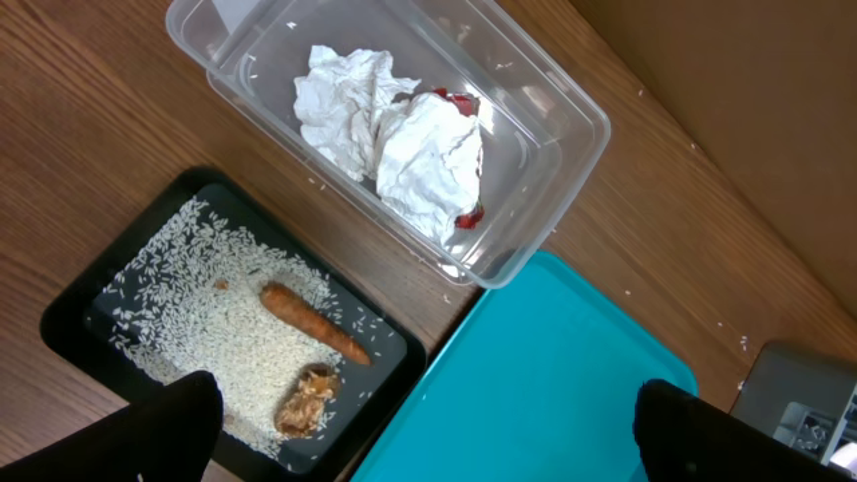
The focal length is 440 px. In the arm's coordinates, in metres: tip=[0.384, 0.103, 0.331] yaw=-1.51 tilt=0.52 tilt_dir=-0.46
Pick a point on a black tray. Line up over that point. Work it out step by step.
Black tray: at (75, 320)
Going straight down, the gripper lands at: (334, 274)
Offset right in the image: about -0.213 m
Offset up in the image: about -0.036 m
Image right, in the arm's axes = (cos(yaw), sin(yaw)) = (cos(-1.51), sin(-1.51)) = (0.061, -0.998)
Image up, in the arm's axes = (-sin(yaw), cos(yaw)) = (0.998, 0.061)
Move = offset right * image right + offset up * image up = -0.213 * (0.061, -0.998) + (-0.036) * (0.998, 0.061) = (-0.049, 0.210) m
New position = tip + move = (0.384, 0.103) + (-0.049, 0.210) = (0.335, 0.313) m
Distance to move = sqrt((-0.049)^2 + 0.210^2) = 0.216 m
Lined up to begin with (within 0.02 m)? 0.216 >= 0.02, so no
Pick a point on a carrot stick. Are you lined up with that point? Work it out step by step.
Carrot stick: at (284, 303)
Going straight down, the gripper lands at: (334, 274)
Offset right in the image: about -0.044 m
Offset up in the image: about -0.023 m
Image right, in the arm's axes = (cos(yaw), sin(yaw)) = (cos(-1.51), sin(-1.51)) = (0.061, -0.998)
Image up, in the arm's axes = (-sin(yaw), cos(yaw)) = (0.998, 0.061)
Move = offset right * image right + offset up * image up = -0.044 * (0.061, -0.998) + (-0.023) * (0.998, 0.061) = (-0.026, 0.043) m
New position = tip + move = (0.384, 0.103) + (-0.026, 0.043) = (0.358, 0.146) m
Distance to move = sqrt((-0.026)^2 + 0.043^2) = 0.050 m
Lined up (within 0.02 m)? 0.050 >= 0.02, so no
